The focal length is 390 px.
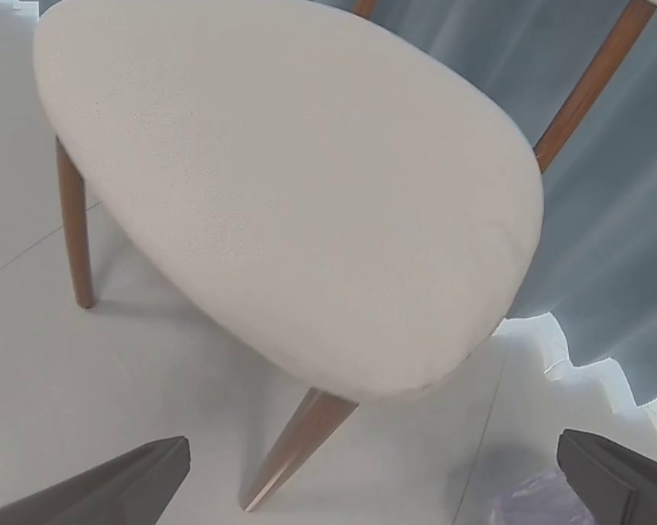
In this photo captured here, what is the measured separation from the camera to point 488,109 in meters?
0.341

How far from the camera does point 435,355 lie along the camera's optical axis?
0.162m

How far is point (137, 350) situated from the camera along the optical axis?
54.2 centimetres

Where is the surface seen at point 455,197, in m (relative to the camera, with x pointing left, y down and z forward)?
(-0.075, -0.039, 0.226)

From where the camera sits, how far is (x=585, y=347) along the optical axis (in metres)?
0.708

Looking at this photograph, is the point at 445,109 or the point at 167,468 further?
the point at 445,109

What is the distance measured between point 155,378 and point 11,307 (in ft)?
0.827

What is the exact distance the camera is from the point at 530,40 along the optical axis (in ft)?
1.603

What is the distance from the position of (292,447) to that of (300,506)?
28.4cm

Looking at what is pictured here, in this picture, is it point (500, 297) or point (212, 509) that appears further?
point (212, 509)

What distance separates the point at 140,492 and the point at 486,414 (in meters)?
0.693

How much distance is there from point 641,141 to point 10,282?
3.241 feet

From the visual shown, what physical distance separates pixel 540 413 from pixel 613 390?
10.66 inches

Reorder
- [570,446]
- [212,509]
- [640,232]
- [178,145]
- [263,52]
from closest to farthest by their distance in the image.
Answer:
[570,446], [178,145], [263,52], [212,509], [640,232]

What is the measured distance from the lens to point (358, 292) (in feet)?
0.542

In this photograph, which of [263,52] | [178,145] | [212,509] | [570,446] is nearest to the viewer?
[570,446]

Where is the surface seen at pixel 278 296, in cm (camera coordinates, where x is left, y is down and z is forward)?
(2.0, 1.3, 15.6)

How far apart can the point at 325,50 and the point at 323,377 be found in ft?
0.877

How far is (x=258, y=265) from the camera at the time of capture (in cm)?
16.0

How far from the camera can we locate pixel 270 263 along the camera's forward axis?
0.531ft

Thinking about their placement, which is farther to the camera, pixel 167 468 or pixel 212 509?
pixel 212 509

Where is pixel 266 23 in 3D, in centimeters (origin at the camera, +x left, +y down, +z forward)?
(5.5, -20.2, 30.2)

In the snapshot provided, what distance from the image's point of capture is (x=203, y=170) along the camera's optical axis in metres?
0.180
